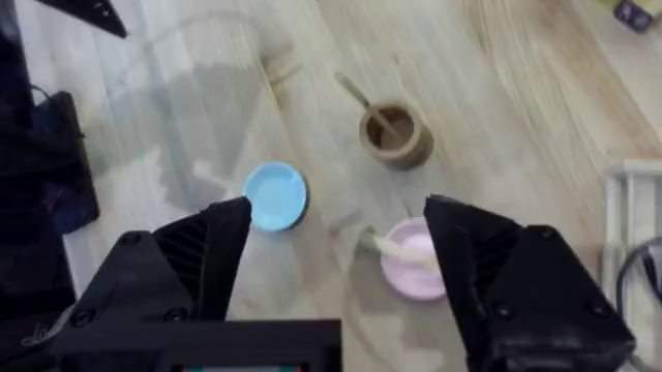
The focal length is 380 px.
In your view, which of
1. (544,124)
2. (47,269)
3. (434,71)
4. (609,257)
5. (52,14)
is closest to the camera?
(609,257)

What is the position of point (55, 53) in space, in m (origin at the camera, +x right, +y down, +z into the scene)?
(-0.425, -0.194, 0.573)

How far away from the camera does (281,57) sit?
45.9cm

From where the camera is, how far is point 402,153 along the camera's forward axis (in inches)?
13.57

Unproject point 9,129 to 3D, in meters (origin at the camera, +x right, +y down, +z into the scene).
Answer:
(-0.382, -0.060, 0.443)

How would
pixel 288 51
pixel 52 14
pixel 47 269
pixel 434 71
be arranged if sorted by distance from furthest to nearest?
pixel 52 14 → pixel 47 269 → pixel 288 51 → pixel 434 71

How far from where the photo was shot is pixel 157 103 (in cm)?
50.4

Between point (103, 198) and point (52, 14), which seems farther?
point (52, 14)

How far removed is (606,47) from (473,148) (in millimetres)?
153

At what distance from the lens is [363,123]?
35.7 centimetres

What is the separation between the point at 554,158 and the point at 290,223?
0.898ft

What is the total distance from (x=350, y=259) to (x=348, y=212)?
0.051 meters

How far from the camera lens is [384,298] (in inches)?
15.38

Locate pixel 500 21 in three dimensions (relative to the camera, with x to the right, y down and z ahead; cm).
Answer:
(17.0, -16.5, 39.0)

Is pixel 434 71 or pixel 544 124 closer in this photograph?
pixel 544 124

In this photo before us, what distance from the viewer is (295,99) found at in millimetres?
446

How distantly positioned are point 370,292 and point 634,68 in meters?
0.330

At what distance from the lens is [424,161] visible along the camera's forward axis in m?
0.394

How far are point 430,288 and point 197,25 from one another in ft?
1.439

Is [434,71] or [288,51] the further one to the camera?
[288,51]

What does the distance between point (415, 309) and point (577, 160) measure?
21.1 cm

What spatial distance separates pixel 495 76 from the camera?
38.4 centimetres

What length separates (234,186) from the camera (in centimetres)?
45.5
